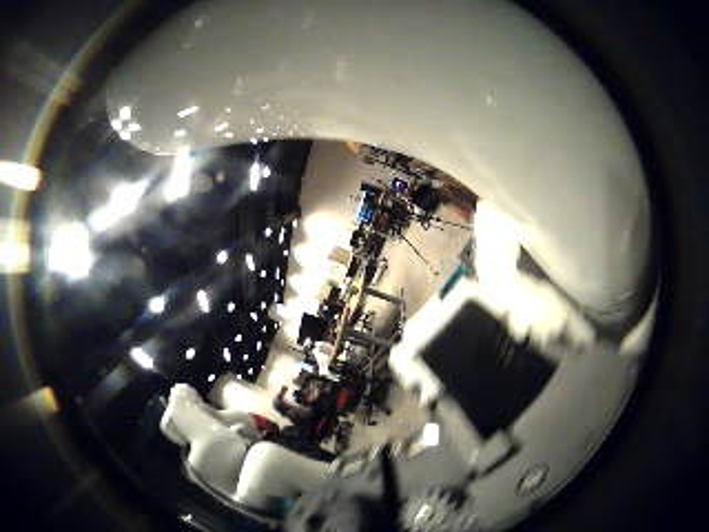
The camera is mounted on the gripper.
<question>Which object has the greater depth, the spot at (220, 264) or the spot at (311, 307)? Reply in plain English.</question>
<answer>That's the spot at (311, 307).</answer>
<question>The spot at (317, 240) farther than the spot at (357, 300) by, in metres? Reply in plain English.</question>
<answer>About 3.93 metres further away.</answer>
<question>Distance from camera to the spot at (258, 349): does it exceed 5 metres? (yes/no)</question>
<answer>Yes</answer>
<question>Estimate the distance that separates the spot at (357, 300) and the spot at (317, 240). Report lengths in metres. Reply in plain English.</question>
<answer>Just about 4.33 metres.</answer>
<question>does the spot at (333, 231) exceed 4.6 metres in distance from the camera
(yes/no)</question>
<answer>Yes</answer>
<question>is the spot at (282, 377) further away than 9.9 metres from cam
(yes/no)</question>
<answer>No</answer>
